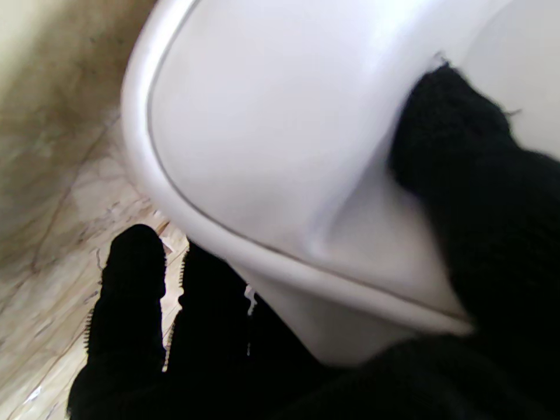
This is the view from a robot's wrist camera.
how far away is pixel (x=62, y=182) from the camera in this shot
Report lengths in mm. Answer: 82 millimeters.
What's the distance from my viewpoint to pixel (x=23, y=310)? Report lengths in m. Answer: 0.097 meters.
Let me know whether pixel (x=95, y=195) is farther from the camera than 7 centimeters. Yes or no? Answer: Yes.
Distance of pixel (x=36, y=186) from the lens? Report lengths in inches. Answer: 3.0 inches.
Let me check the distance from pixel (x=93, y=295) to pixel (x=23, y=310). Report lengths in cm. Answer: 3.5 centimeters.
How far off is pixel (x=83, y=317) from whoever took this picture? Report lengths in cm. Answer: 13.6 centimeters.
